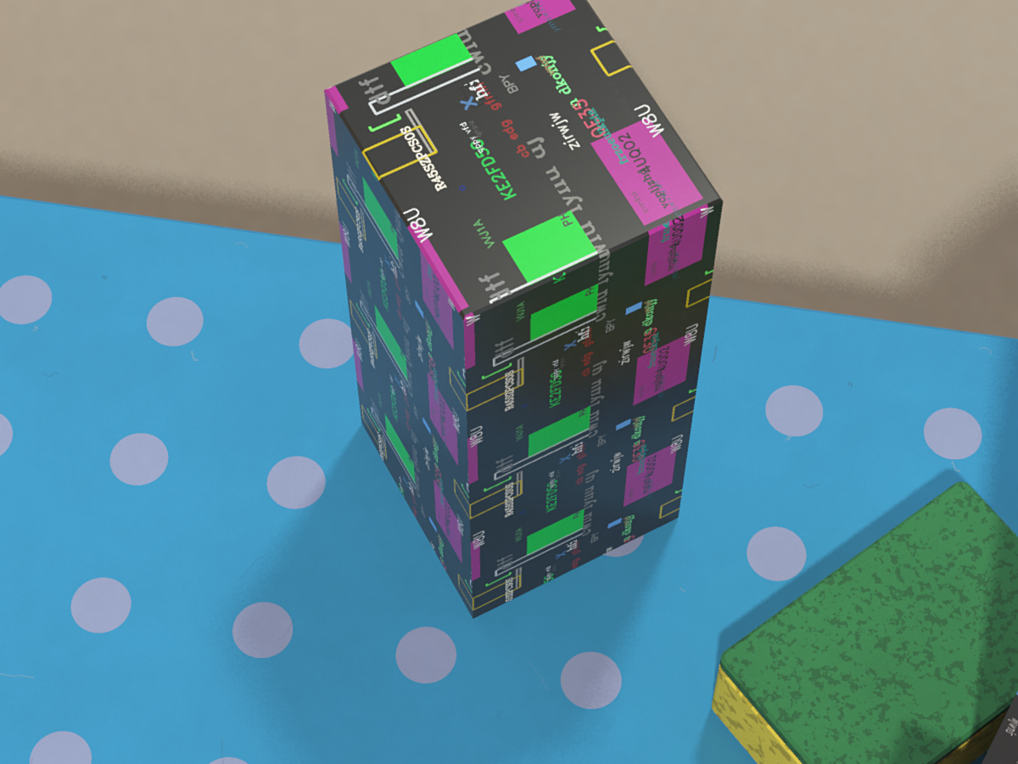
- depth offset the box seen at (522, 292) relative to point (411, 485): -15.5 cm
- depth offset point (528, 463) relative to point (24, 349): -11.8 cm
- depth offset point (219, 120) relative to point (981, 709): 66.6 cm
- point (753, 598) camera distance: 75.3 cm
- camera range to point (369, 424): 76.8 cm
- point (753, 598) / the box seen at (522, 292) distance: 19.5 cm
